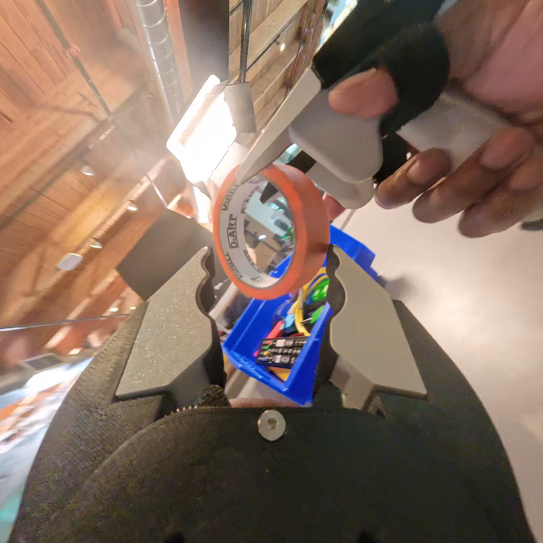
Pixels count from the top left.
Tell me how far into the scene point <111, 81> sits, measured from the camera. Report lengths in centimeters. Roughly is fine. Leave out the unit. 223
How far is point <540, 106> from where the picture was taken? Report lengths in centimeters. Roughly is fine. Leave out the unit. 10
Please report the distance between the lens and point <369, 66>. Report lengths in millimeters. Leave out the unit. 98
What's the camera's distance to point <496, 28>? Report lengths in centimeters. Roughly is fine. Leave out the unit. 9
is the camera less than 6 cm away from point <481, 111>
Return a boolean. false
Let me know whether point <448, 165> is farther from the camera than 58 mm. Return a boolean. true
